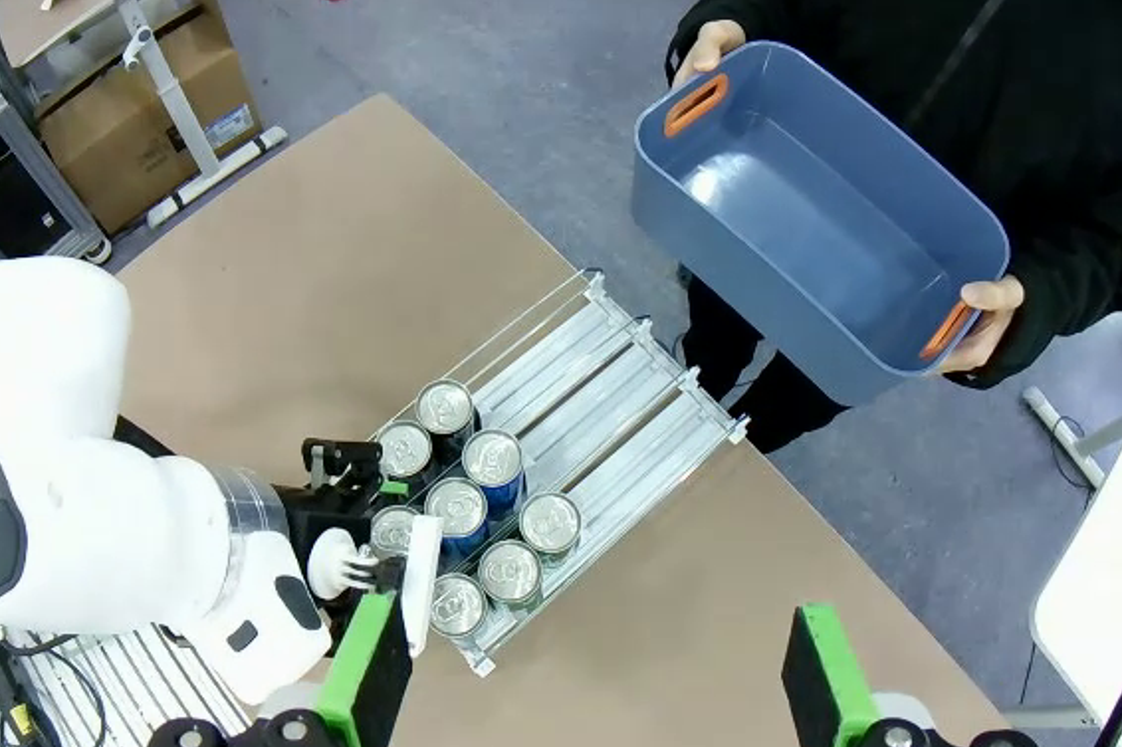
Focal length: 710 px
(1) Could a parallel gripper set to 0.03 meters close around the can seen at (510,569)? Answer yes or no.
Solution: No
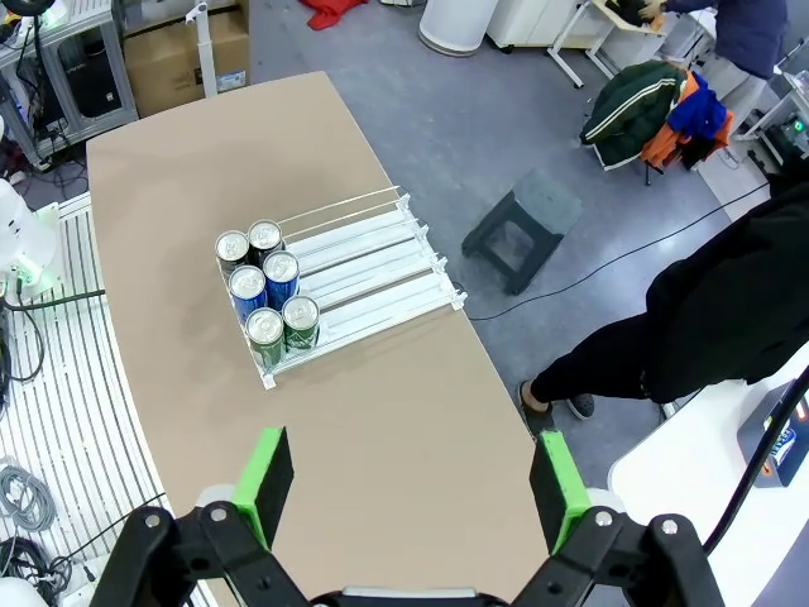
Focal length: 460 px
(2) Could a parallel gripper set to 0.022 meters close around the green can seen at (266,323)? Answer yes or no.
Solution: No
